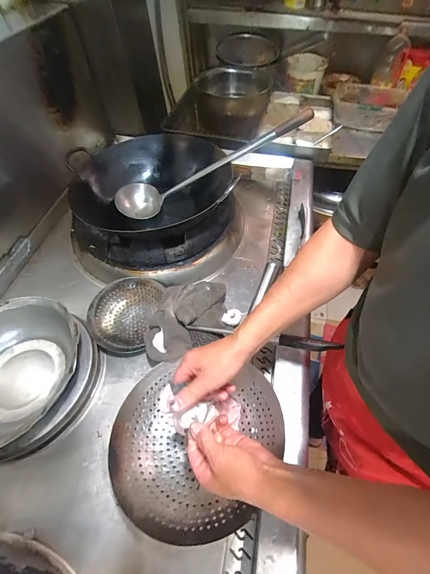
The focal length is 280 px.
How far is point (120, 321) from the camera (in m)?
0.664
